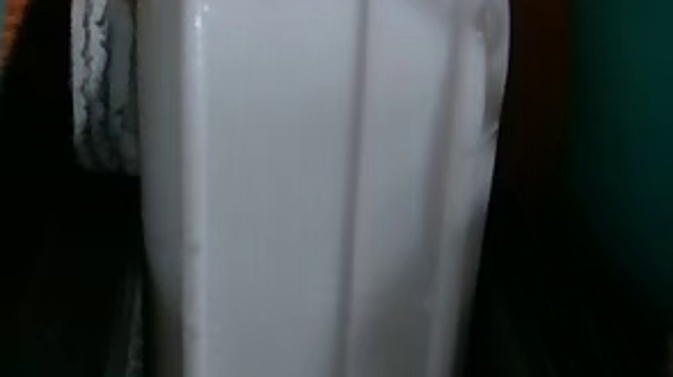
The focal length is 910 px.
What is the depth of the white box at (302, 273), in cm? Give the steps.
True span: about 2.5 cm
Edge pixels: (149, 273), (474, 273)
Span in pixels = 474 - 149 = 325 px
Depth = focal length * true span / span in pixels = 910 * 2.5 / 325 = 7.0 cm
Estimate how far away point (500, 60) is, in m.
0.066
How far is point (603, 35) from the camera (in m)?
0.064
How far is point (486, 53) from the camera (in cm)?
6.5
